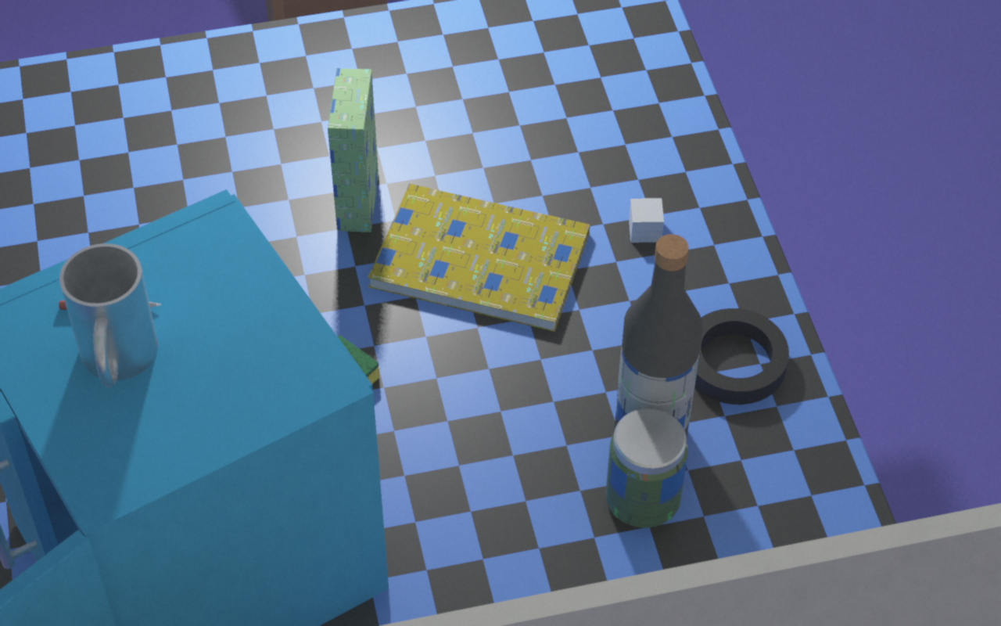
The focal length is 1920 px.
[request] I want to know how far the book at 480,257 is from the camera. (Unit: feet) No need to be exact.
[reply] It's about 7 ft away.
[request] Can you tell how far the mug at 113,325 is from the camera? (Unit: feet) No need to be exact.
[reply] 5 ft or so.
[request] Between the jar at 646,468 and the mug at 113,325, how far is it? (Unit: feet) No need to be exact.
[reply] Close to 2 ft.
[request] Camera-to-bottle at 661,340 range? (Unit: feet) No need to be exact.
[reply] Depth: 6 ft.
[request] Roughly how far is the surface at 80,494 from the bottle at 661,340 in the actual scene? (Unit: feet) No need to be exact.
[reply] approx 2 ft
